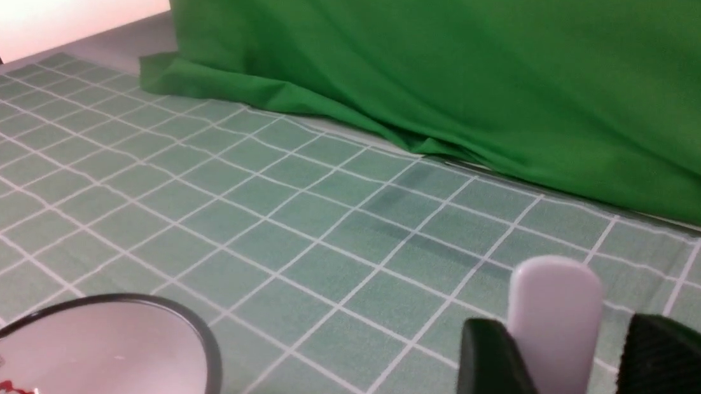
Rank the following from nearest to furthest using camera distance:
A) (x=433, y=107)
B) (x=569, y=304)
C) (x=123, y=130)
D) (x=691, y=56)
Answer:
(x=569, y=304), (x=691, y=56), (x=433, y=107), (x=123, y=130)

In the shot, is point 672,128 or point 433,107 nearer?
point 672,128

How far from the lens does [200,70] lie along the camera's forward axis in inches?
21.69

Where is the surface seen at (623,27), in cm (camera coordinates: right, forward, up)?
(15.5, 33.3, 9.7)

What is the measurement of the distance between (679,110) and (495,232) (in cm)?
12.4

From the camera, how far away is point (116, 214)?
1.334ft

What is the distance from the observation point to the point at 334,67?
0.49 metres

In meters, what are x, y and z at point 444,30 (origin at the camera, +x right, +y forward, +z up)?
(0.066, 0.408, 0.117)

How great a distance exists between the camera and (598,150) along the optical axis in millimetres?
376

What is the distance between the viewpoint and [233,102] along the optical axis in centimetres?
55.1

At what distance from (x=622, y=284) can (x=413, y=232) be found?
12.2cm

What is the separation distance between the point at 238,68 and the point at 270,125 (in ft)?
0.28

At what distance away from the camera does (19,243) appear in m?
0.39

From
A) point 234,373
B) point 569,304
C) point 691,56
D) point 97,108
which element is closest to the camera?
point 569,304

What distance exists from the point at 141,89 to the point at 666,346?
0.57 meters

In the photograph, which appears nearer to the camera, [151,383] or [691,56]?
[151,383]

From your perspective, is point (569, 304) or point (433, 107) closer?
point (569, 304)

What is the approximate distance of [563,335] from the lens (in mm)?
116

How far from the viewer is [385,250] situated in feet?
1.16

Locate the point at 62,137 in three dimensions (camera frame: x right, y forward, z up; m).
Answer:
(-0.254, 0.513, 0.052)

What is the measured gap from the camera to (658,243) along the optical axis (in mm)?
340

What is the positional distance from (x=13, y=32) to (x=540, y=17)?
45.30 inches

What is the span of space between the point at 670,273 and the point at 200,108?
0.41 metres
